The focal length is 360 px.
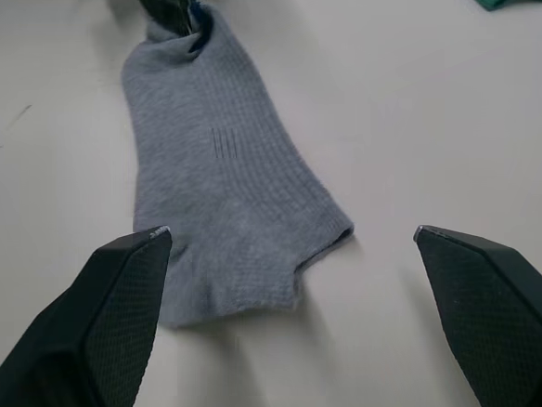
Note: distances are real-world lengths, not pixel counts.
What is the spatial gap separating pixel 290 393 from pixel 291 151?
0.348 ft

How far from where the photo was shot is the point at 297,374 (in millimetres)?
130

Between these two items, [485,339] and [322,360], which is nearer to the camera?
[485,339]

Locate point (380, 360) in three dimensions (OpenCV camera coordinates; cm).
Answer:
(4.0, 5.7, 13.1)

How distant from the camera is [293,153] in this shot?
17.8cm

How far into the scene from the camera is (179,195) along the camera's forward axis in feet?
0.548

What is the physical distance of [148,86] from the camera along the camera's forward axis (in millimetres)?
213

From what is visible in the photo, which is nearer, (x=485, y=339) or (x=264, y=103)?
(x=485, y=339)

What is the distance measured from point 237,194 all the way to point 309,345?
0.233ft

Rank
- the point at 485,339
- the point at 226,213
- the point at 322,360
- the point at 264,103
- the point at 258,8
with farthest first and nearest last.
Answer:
the point at 258,8 → the point at 264,103 → the point at 226,213 → the point at 322,360 → the point at 485,339

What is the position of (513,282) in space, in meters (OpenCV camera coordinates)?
(0.044, 0.015, 0.066)

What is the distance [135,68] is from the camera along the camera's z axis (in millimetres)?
222

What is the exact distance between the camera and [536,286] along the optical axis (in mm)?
65

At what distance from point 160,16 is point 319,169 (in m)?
0.161

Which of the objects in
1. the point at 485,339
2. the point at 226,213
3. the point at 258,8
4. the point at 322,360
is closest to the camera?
the point at 485,339

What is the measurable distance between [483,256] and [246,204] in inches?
4.09

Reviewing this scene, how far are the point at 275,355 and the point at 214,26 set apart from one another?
0.658 feet

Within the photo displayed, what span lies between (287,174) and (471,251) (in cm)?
10.3

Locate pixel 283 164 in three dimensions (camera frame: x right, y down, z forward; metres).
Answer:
(0.006, -0.019, 0.175)

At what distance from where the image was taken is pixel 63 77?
228 millimetres

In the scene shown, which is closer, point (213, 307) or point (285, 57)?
point (213, 307)

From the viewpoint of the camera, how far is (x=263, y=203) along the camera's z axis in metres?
0.162

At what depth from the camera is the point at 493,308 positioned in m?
0.070
